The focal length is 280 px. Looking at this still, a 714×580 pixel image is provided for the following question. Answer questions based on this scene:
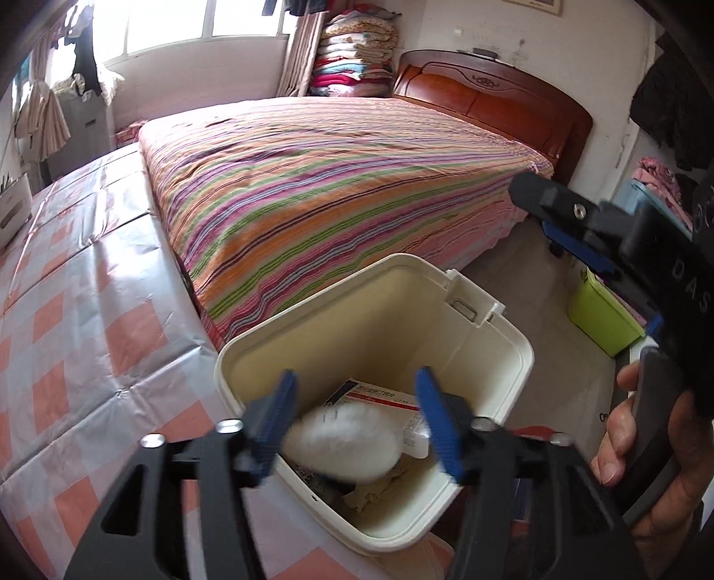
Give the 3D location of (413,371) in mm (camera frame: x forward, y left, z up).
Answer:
(328, -70, -85)

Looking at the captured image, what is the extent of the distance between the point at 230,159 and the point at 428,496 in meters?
0.522

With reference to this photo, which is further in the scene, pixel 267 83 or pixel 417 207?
pixel 267 83

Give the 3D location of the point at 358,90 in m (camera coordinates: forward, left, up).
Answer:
(1.861, -0.015, 1.852)

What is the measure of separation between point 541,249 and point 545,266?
19.5 centimetres

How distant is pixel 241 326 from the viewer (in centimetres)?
26.1

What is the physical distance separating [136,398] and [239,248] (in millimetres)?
183

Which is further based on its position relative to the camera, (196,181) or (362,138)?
(362,138)

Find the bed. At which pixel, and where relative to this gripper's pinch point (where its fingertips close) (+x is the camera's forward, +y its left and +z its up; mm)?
(339, 188), offset (229, 24, 195)

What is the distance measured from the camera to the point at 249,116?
0.716 meters

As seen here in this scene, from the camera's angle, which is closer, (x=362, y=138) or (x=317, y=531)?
(x=317, y=531)

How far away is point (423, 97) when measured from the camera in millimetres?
1728

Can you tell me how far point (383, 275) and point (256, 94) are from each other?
9.458ft

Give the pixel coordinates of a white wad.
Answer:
[342, 442]

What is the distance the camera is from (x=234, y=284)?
10.12 inches

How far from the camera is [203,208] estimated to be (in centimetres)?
30.5

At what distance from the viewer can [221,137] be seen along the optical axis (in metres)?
0.512

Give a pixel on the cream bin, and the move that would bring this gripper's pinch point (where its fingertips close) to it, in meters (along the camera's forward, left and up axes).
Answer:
(509,353), offset (0.091, -0.140, -0.011)

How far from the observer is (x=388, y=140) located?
61.2 centimetres

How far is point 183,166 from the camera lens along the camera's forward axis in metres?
0.395
